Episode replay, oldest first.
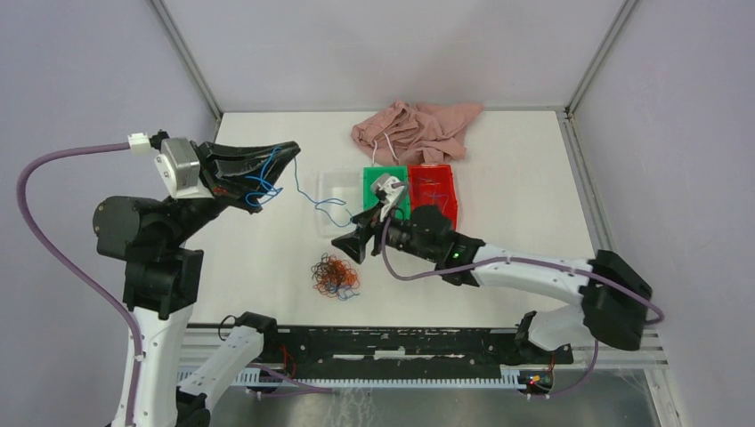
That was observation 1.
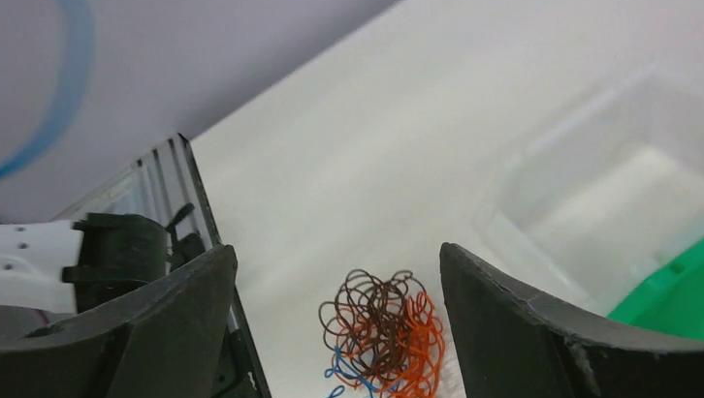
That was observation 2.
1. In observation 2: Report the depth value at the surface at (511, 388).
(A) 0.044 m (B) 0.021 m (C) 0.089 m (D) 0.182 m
C
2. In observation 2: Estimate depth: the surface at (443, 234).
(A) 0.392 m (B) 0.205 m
A
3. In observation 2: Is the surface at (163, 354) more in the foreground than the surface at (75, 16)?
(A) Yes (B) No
A
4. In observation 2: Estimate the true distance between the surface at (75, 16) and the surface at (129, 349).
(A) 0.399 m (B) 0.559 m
B
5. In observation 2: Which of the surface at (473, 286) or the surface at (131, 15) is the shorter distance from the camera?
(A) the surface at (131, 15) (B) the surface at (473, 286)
B
